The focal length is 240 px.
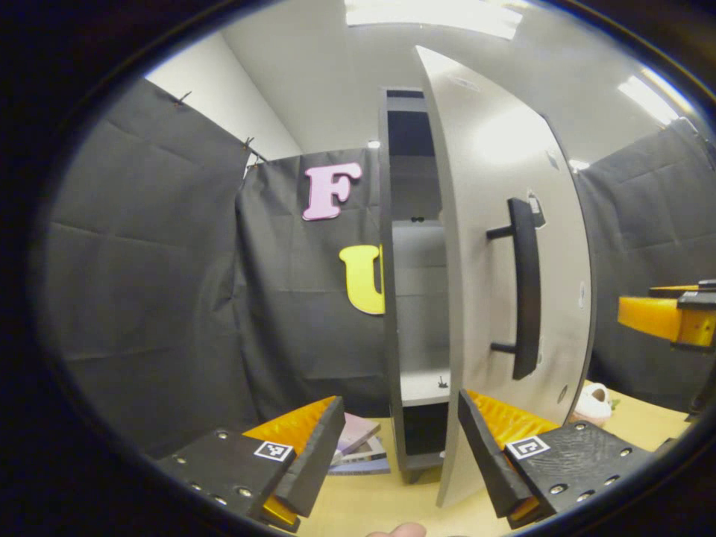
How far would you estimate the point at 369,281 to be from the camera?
99.1 cm

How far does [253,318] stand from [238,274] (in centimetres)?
24.1

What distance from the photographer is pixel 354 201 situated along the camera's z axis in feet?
3.649

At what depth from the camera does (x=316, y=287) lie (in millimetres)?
1005

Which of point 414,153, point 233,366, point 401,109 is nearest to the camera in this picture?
point 401,109

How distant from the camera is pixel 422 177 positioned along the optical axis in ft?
2.210

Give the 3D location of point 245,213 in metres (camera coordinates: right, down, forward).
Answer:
(-0.583, -0.312, 1.093)

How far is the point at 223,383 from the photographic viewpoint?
2.527 ft

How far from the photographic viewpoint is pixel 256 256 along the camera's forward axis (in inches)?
41.24

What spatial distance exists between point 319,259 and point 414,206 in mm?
525

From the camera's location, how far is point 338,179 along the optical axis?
116.0 centimetres

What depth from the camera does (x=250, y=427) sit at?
30.20 inches

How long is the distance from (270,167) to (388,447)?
157.8 centimetres

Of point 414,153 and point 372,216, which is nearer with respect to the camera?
point 414,153

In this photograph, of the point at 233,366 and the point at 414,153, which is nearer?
the point at 414,153

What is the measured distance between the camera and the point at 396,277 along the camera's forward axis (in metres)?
0.638

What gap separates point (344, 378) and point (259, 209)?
0.991 m

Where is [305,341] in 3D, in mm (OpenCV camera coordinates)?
(-230, 345, 952)

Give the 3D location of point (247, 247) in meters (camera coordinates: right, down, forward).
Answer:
(-0.531, -0.111, 1.057)

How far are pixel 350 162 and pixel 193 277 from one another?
3.278 feet

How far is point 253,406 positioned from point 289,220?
1.011 meters

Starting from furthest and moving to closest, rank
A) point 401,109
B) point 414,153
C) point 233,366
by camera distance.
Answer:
point 233,366 > point 414,153 > point 401,109
